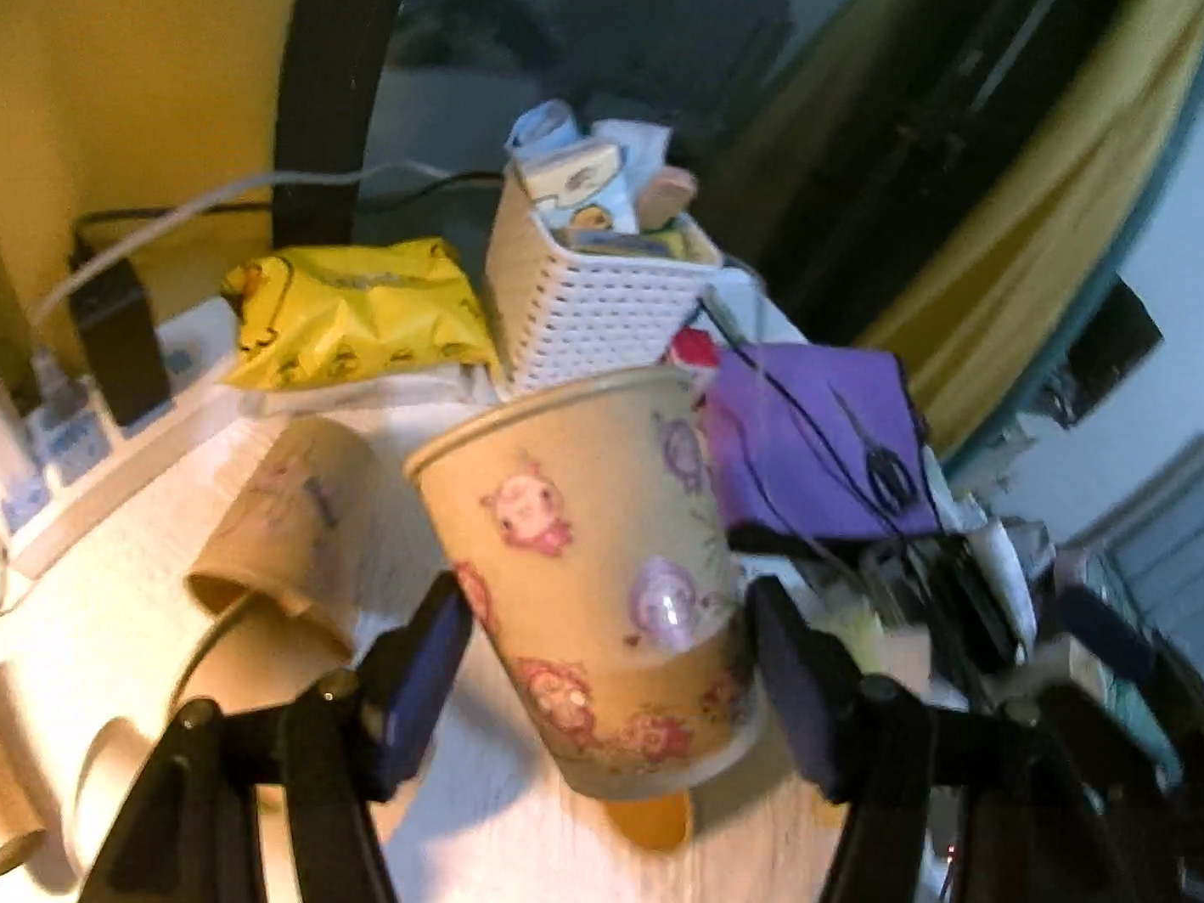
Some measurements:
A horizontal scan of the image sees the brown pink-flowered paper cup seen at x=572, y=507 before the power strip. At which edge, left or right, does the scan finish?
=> left
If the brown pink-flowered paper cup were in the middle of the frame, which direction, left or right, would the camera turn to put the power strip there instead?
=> left
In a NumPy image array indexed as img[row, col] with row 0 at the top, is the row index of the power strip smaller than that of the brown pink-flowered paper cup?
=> yes
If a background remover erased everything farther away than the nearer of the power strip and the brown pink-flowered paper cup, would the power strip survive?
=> no
